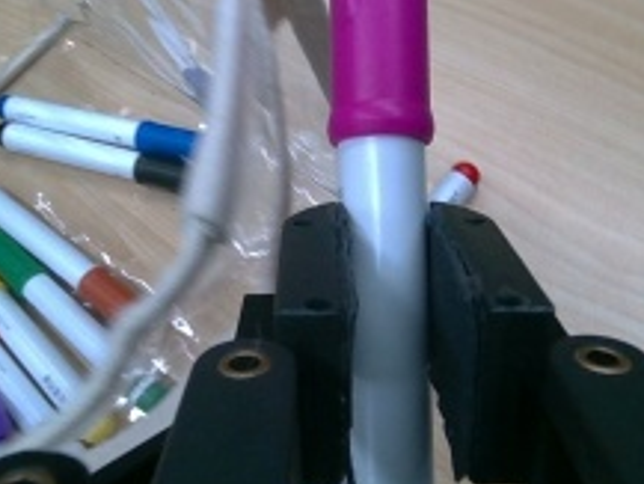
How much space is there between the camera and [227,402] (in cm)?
6.6

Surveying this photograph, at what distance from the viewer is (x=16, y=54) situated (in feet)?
1.249

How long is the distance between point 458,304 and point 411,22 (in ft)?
0.172

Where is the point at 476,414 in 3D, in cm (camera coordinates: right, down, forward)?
(1.8, 2.0, 7.7)

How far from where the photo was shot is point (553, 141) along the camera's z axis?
312 millimetres

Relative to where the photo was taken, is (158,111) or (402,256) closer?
(402,256)

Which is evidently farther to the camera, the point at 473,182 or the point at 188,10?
the point at 188,10

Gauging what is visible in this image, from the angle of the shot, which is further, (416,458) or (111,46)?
(111,46)

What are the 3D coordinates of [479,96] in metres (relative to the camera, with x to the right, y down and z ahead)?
(0.081, -0.075, 0.328)

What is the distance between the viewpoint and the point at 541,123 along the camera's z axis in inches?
12.48

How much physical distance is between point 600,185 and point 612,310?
0.061 m

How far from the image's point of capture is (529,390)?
0.076 meters

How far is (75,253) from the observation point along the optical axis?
0.991ft

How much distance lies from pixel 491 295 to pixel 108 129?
29.1 centimetres

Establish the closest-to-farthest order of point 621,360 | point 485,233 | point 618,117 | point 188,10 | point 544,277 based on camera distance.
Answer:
point 621,360 < point 485,233 < point 544,277 < point 618,117 < point 188,10

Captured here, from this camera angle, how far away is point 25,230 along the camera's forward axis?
31.1 cm

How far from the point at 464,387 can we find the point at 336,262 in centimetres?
2.3

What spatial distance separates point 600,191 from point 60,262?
0.253 metres

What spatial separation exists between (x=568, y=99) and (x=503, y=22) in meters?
0.059

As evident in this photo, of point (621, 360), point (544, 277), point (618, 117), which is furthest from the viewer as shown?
point (618, 117)

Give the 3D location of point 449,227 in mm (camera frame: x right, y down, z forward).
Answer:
(19, -2, 95)

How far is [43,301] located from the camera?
295 mm

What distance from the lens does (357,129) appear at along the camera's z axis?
0.106 meters
